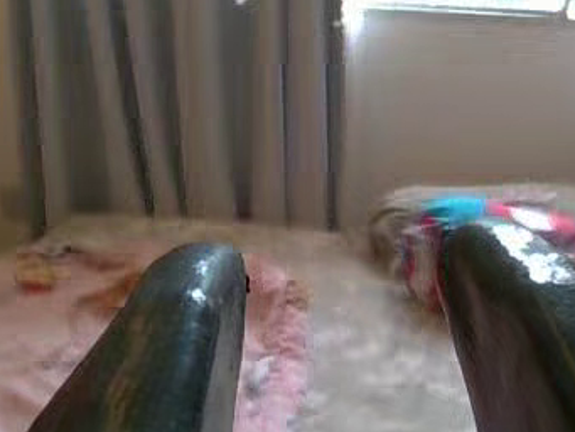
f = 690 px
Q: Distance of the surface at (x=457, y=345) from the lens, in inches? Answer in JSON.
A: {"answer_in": 4}
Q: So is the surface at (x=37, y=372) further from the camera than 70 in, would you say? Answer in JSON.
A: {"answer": false}
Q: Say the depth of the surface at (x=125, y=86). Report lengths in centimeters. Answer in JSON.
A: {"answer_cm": 146}
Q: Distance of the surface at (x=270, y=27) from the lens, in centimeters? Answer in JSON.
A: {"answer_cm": 136}
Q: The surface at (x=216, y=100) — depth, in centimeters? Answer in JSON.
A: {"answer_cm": 142}
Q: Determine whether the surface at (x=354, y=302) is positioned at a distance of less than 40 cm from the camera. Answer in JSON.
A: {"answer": false}
